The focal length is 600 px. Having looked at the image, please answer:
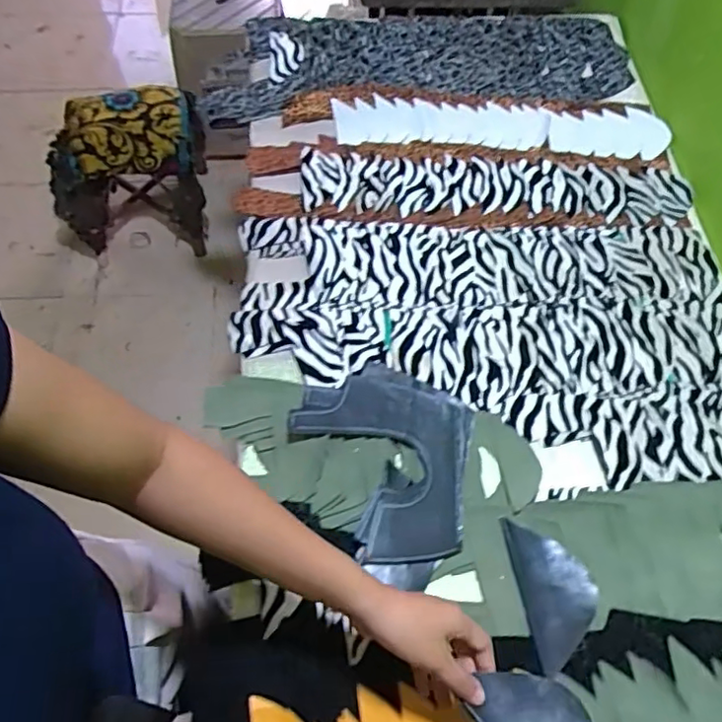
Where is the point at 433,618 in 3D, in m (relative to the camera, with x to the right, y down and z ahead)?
(0.055, 0.197, 0.458)

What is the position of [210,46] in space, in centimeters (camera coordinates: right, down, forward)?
(-40.5, -84.7, 161.6)

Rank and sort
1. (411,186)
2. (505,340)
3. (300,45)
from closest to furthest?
(505,340)
(411,186)
(300,45)

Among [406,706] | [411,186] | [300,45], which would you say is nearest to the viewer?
[406,706]

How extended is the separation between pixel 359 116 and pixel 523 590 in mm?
692

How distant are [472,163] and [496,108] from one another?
0.422ft

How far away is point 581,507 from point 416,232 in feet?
1.292

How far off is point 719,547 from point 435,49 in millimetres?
818

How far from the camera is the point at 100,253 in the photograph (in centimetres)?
171.5

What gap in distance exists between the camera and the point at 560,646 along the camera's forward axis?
54.2cm

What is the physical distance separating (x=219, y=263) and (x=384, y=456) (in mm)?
1286

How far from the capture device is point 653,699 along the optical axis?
53.0 cm

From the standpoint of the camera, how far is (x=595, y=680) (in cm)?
54.0

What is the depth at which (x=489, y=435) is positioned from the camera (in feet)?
2.154

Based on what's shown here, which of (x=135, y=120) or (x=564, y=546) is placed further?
(x=135, y=120)

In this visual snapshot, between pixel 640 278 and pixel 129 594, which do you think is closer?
pixel 129 594

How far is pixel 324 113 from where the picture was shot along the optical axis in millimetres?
907

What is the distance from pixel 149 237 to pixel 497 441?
145.2cm

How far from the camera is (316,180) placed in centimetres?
82.6

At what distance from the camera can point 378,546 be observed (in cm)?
58.0

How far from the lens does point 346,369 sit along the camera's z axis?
2.238 feet

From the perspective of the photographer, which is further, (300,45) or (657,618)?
(300,45)

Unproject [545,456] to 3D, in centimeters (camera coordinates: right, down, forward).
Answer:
(20.0, 10.3, 64.8)
